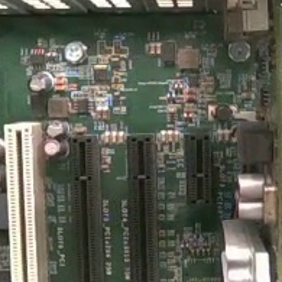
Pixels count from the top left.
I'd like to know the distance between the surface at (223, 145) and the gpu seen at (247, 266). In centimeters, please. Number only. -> 7.2
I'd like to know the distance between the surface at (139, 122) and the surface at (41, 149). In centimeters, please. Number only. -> 3.6
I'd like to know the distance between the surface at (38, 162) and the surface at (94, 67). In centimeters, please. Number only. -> 3.9
